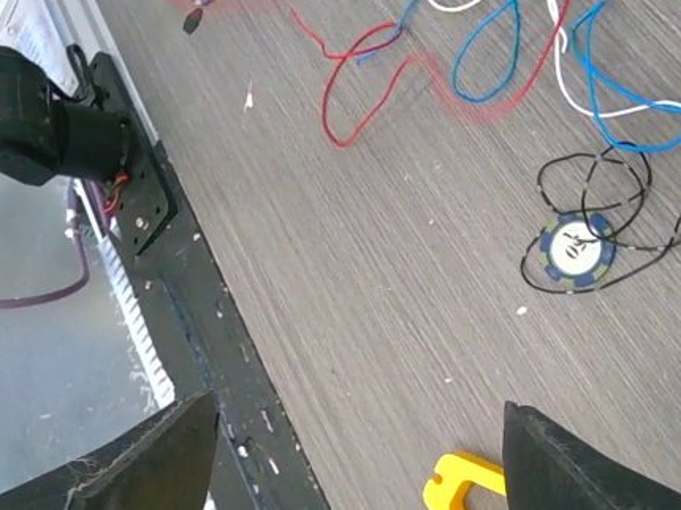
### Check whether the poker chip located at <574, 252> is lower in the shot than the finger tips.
No

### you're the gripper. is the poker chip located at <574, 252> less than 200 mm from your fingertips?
No

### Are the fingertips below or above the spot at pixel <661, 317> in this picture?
Below

